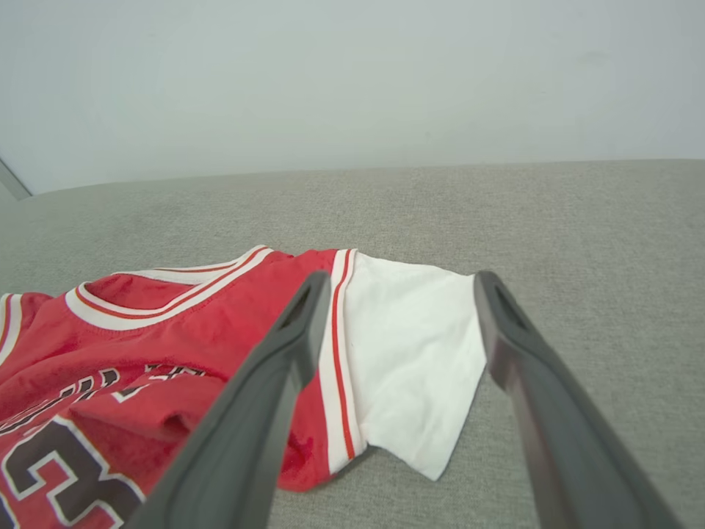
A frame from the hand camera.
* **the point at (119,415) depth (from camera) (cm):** 17.1
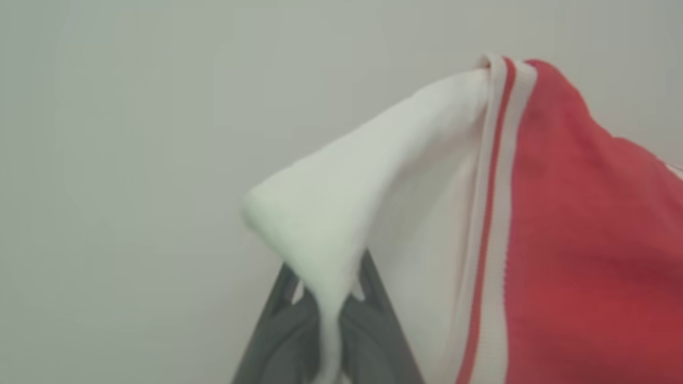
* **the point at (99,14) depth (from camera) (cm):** 23.2
